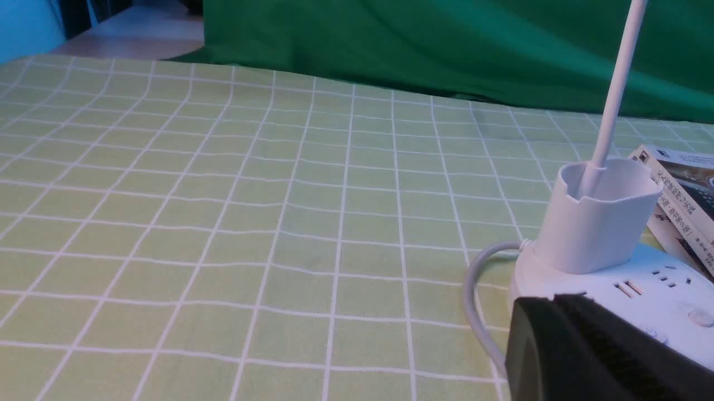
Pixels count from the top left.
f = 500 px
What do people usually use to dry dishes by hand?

A dish towel

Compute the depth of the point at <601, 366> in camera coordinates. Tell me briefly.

Somewhere near 9.0 centimeters.

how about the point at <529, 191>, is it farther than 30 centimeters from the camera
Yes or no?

Yes.

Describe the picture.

A pale green surface with a white grid pattern stretches toward a dark green backdrop, with a white device with a cup-shaped holder and a cord at the right, and a dark gripper part at the bottom edge.

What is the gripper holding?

Nothing that can be seen

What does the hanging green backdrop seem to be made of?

It seems to be made of fabric.

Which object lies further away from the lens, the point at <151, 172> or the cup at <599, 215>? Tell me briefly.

My answer is the point at <151, 172>.

